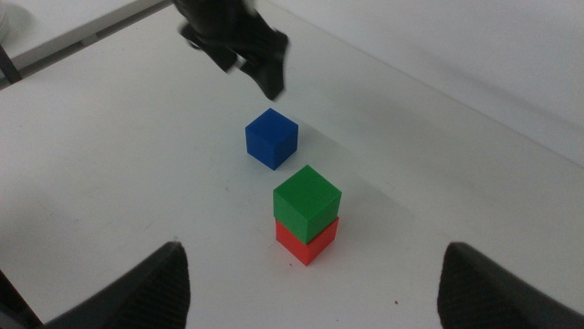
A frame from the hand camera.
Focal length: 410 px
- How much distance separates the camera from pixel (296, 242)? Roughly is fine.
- 46 cm.
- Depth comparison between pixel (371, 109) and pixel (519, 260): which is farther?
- Pixel (371, 109).
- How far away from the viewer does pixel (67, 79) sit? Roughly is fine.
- 65 cm.
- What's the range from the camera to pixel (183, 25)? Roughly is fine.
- 40 cm.
